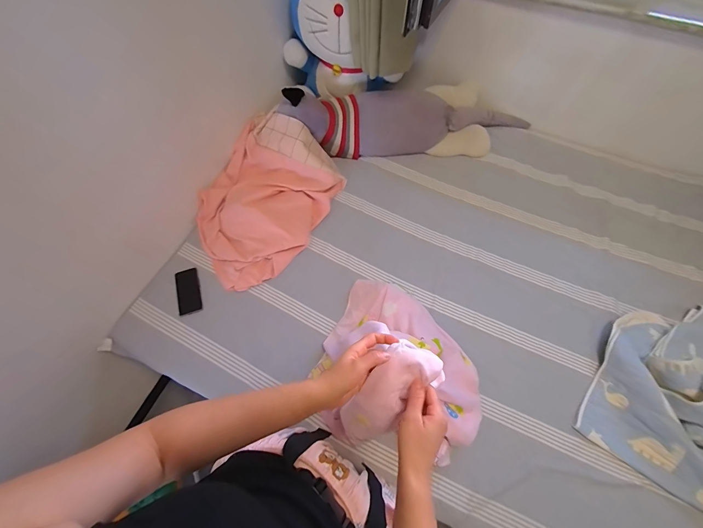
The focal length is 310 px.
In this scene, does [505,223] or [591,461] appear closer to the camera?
[591,461]

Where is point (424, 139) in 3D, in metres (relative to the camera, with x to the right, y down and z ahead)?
(0.289, -0.491, 1.211)

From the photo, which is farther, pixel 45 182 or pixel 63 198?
pixel 63 198

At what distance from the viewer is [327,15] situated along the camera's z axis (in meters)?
1.03

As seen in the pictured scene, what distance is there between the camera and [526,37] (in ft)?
3.67

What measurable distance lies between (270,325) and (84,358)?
522mm

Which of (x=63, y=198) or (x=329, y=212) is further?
(x=329, y=212)

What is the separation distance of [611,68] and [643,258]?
67.6 centimetres

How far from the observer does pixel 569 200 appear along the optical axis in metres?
1.16

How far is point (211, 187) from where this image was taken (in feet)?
3.64

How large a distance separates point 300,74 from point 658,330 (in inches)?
61.61

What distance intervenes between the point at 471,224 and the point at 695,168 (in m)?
0.82

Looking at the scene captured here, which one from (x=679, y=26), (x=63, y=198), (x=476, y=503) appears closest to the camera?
(x=63, y=198)

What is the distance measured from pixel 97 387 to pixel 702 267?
2049 mm

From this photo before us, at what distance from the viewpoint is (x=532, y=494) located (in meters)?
0.78

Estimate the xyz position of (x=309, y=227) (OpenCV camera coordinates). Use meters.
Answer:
(-0.152, -0.132, 1.109)

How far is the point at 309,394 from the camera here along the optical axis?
38.8cm

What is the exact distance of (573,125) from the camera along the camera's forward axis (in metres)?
1.24

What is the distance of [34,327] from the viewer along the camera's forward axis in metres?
0.72

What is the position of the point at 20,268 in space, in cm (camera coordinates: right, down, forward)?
(-65.9, 0.9, 61.0)

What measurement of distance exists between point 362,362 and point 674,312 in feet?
3.74

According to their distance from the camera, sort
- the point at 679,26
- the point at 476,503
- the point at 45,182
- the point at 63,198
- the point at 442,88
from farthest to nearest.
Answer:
the point at 442,88, the point at 679,26, the point at 476,503, the point at 63,198, the point at 45,182

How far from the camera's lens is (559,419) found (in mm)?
933
